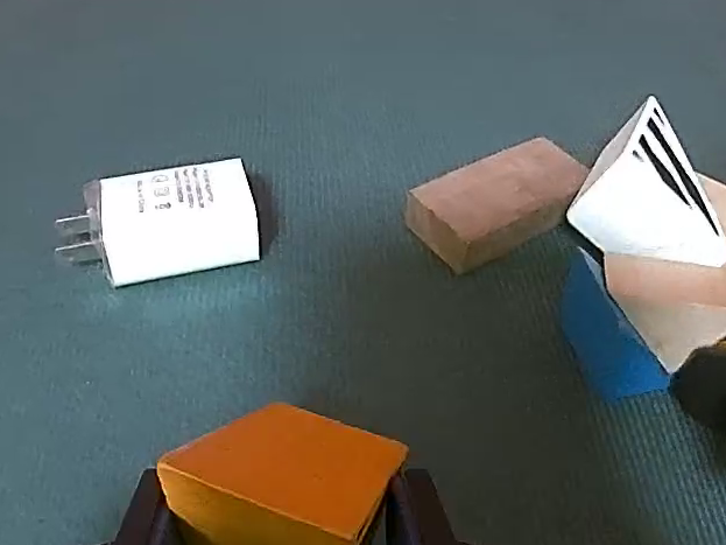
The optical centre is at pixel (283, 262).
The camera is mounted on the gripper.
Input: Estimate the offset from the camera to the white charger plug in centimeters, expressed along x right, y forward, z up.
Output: -3.1, 19.4, 2.2
